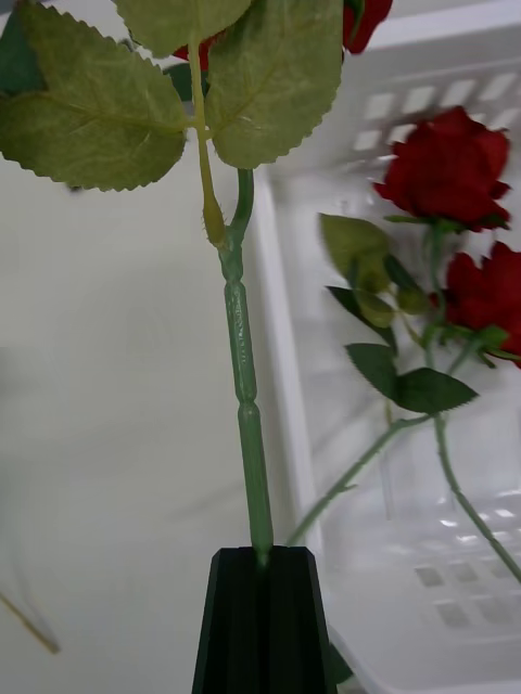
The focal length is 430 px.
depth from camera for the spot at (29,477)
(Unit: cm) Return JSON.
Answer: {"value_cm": 35.2}
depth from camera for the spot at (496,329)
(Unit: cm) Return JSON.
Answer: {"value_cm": 27.0}
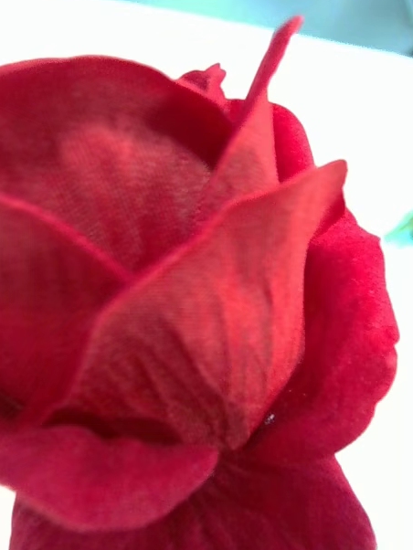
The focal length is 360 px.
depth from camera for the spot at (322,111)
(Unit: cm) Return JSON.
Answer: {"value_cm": 45.9}
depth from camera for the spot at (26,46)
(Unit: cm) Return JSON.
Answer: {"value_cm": 33.0}
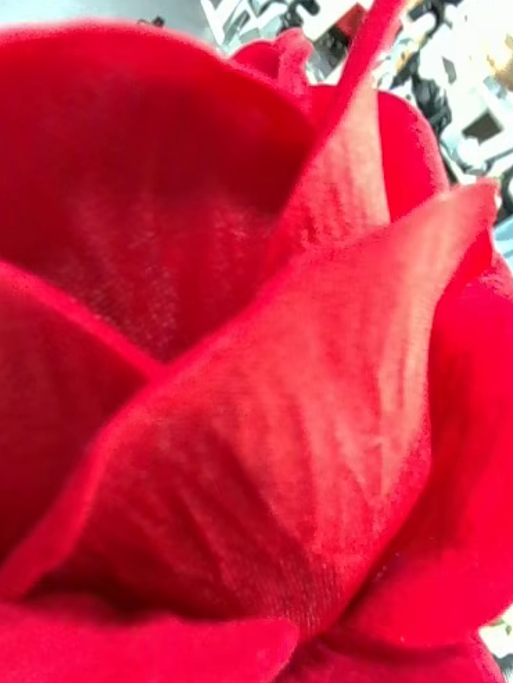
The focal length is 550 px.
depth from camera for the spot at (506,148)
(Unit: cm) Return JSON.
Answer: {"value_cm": 203.1}
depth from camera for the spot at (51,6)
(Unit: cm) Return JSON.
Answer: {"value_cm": 259.4}
